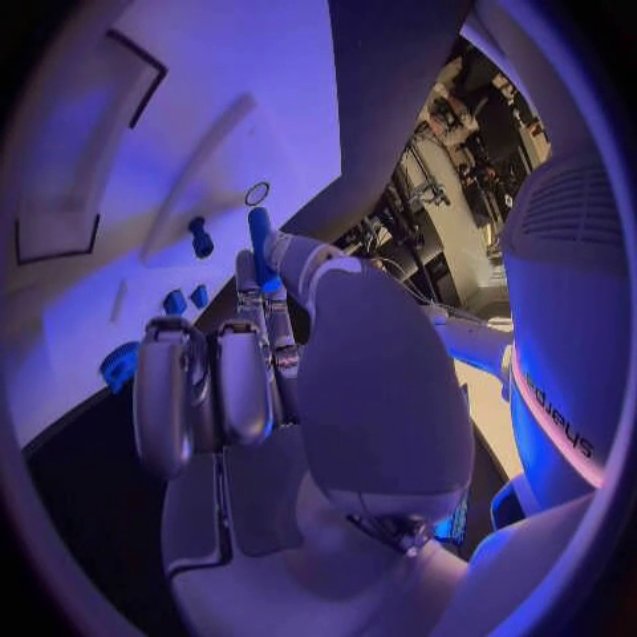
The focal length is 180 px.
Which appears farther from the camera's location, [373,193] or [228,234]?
[373,193]

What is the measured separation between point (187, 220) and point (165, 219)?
0.65 inches

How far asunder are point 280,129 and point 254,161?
0.024 meters

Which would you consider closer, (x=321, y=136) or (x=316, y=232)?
(x=321, y=136)

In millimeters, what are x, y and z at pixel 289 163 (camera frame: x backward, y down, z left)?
(-126, -103, 20)

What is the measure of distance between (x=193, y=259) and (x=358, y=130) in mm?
186

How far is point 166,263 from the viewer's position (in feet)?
0.357

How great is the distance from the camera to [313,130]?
0.107 metres

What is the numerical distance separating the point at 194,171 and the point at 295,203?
0.456 ft

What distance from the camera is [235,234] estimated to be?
157 millimetres

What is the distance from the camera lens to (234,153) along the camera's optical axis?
80mm

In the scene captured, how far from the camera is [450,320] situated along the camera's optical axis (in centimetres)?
40.3

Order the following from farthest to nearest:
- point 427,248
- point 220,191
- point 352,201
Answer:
point 427,248 → point 352,201 → point 220,191

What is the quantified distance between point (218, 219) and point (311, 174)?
10.0 centimetres

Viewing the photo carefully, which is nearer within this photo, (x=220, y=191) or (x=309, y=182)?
(x=220, y=191)

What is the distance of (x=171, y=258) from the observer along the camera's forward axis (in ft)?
0.359

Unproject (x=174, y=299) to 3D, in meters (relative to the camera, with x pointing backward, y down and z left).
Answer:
(-0.141, -0.015, 0.134)

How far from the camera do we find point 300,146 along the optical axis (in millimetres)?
115

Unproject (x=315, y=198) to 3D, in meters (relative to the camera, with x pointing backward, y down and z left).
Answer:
(-0.218, -0.129, -0.002)

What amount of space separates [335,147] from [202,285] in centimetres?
18.7

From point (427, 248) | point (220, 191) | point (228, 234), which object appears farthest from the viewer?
point (427, 248)

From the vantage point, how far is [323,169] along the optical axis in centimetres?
16.5

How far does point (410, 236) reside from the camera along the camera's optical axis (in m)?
0.525
